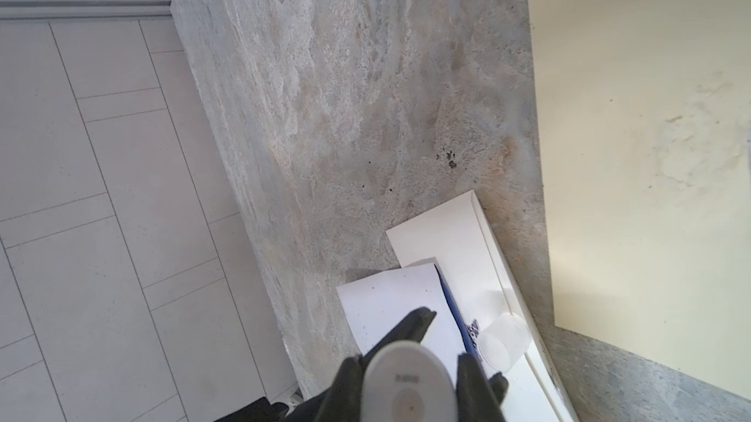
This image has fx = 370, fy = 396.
Looking at the image, the cream envelope at [633, 99] is positioned relative to the pale lavender letter at [389, 303] in this vertical direction: up.
To line the cream envelope at [633, 99] up with the gripper, the robot's other arm would have to move it in this image to the left.
Moving the pale lavender letter at [389, 303] over to the cream envelope at [633, 99] requires a horizontal shift in the frame to the right.
depth from camera, the white glue stick at [408, 405] vs the pale lavender letter at [389, 303]: closer
Moving the cream envelope at [633, 99] over to the white glue stick at [408, 405] requires a horizontal shift in the frame to the left.
In distance from the camera, the cream envelope at [633, 99] compared with the pale lavender letter at [389, 303] is closer.
